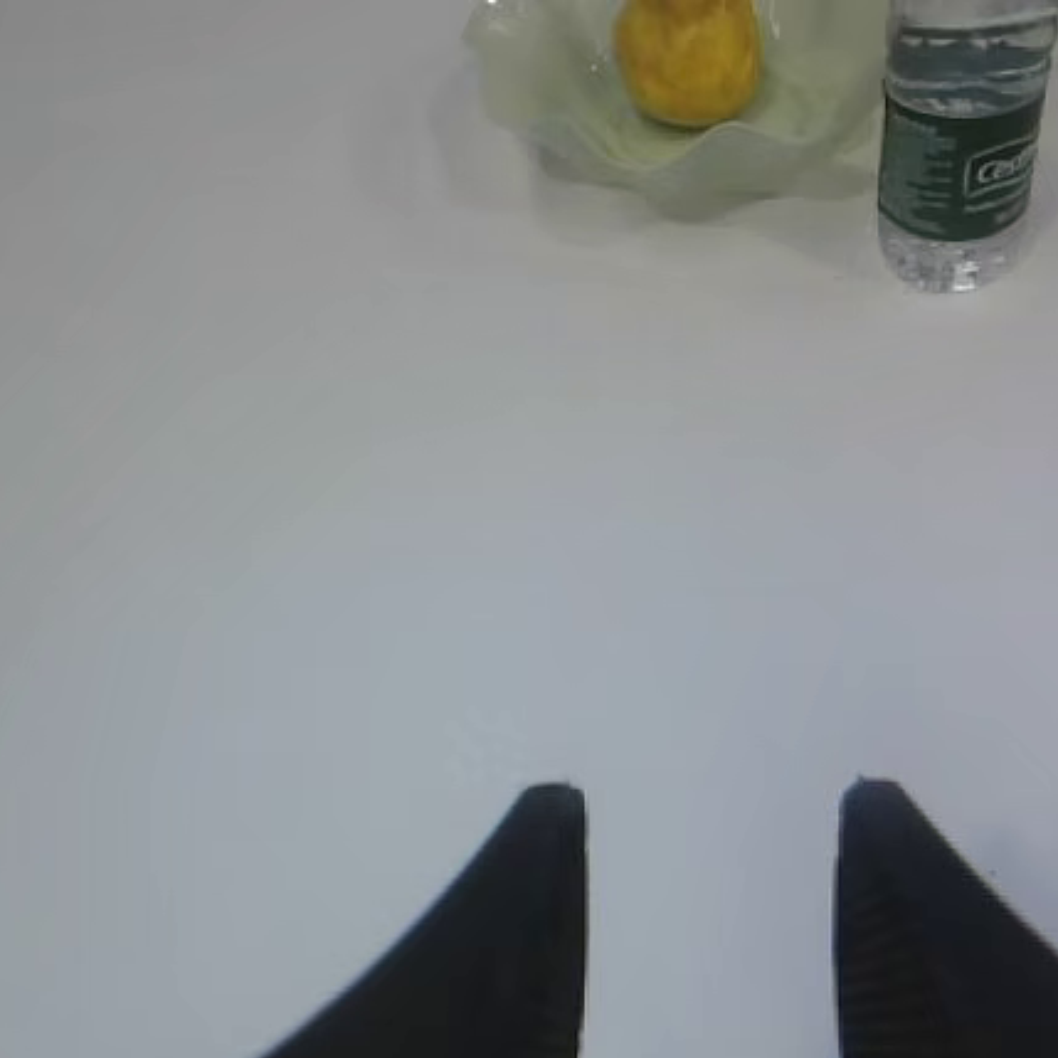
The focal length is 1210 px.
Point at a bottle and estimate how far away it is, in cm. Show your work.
Location: (967, 60)
Edges: (884, 138), (1034, 148)
Span in pixels = sqrt((1034 - 884)**2 + (148 - 138)**2) = 150 px
Physical span ~ 5.5 cm
Depth = focal length * physical span / span in pixels = 1210 * 5.5 / 150 = 44.4 cm
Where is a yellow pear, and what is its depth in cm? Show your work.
Location: (689, 55)
Edges: (620, 64), (760, 64)
Span in pixels = 760 - 620 = 140 px
Physical span ~ 6.4 cm
Depth = focal length * physical span / span in pixels = 1210 * 6.4 / 140 = 55.3 cm
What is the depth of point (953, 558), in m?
0.409
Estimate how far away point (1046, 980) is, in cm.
8.3
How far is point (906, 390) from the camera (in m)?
0.462
